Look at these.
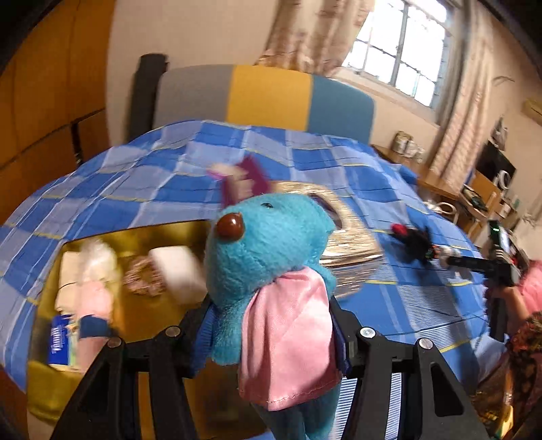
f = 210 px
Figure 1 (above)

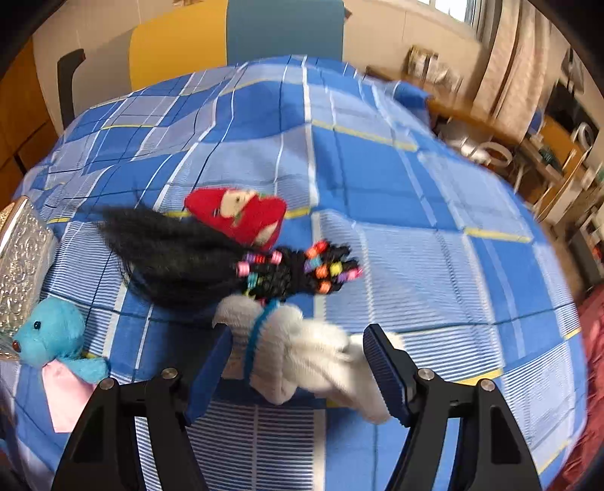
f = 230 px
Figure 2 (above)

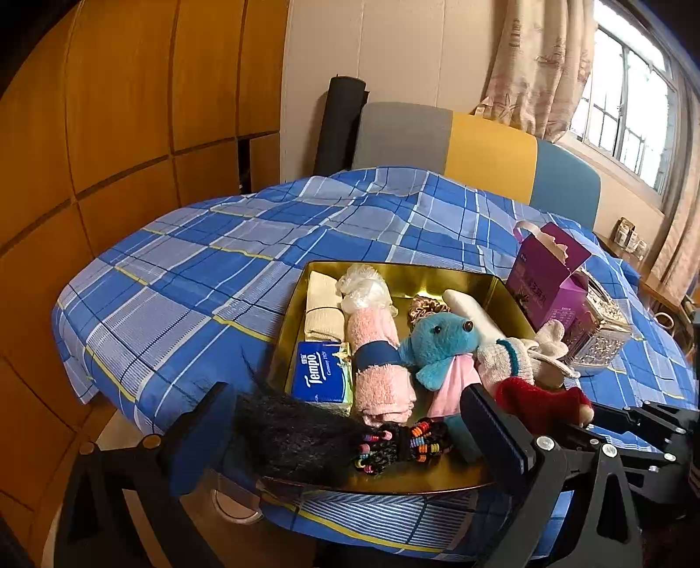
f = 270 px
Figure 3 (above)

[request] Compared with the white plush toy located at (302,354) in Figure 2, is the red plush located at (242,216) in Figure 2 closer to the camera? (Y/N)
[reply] N
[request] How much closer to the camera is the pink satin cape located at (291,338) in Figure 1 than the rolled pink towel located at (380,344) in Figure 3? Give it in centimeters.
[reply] 17.5 cm
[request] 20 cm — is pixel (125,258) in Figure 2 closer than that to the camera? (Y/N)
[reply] Y
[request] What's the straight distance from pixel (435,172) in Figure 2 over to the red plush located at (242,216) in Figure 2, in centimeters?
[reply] 27.3 cm
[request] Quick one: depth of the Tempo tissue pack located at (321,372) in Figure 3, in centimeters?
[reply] 23.7 cm
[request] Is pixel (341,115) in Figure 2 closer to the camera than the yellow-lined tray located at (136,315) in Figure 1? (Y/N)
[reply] N
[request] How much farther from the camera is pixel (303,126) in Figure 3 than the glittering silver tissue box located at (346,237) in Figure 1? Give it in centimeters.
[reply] 97.3 cm
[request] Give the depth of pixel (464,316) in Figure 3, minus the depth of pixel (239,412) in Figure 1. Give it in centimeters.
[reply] 14.7 cm
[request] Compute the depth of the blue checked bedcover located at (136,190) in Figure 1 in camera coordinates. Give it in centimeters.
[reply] 42.5 cm
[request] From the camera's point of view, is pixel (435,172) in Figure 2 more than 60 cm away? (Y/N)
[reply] N
